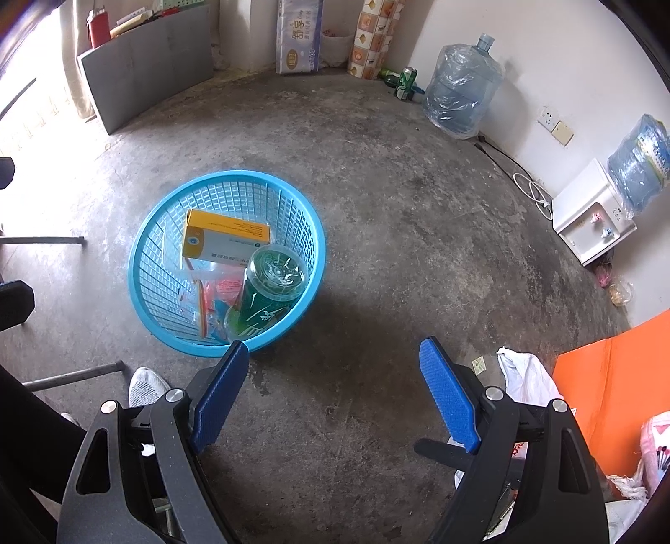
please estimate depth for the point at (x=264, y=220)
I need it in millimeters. around 385 mm
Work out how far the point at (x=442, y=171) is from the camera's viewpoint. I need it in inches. around 28.9 in
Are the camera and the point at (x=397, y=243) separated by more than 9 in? yes
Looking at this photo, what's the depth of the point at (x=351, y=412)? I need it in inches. around 16.3 in
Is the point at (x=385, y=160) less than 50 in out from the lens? yes
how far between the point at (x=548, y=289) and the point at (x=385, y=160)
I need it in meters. around 0.680 m
